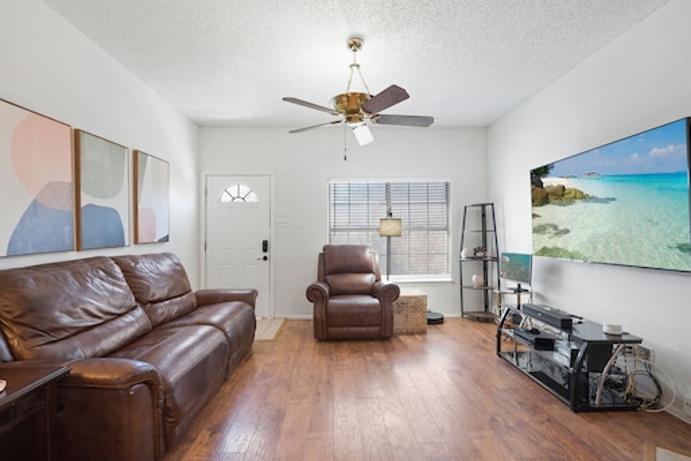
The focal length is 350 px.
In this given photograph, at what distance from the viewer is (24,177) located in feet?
6.88

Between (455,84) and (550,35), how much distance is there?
990 mm

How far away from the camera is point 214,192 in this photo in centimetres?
499

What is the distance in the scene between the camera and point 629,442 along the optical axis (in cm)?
199

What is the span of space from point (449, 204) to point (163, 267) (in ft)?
12.6

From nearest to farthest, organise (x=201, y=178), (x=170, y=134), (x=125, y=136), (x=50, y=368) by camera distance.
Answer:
(x=50, y=368), (x=125, y=136), (x=170, y=134), (x=201, y=178)

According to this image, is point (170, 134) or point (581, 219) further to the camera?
point (170, 134)

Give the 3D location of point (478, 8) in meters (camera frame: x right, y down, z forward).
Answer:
(0.91, -1.51, 2.36)

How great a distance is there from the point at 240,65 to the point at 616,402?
13.1 feet

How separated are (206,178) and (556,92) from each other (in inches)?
175

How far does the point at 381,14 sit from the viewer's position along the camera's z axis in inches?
94.5

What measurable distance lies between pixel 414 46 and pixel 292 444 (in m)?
2.99

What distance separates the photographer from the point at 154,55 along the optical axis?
3.00 m

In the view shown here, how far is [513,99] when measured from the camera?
401 cm

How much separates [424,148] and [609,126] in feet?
8.13

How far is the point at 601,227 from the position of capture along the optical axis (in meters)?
2.68

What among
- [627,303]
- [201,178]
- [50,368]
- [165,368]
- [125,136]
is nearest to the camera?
[50,368]

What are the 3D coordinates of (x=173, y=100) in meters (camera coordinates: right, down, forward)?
(-1.98, -1.49, 3.98)

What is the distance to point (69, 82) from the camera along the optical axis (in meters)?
2.52

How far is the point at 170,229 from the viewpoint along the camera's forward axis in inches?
159

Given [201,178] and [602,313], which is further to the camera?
[201,178]

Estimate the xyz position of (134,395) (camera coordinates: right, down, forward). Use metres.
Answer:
(-0.98, 0.77, 1.60)

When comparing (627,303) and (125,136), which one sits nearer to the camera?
(627,303)
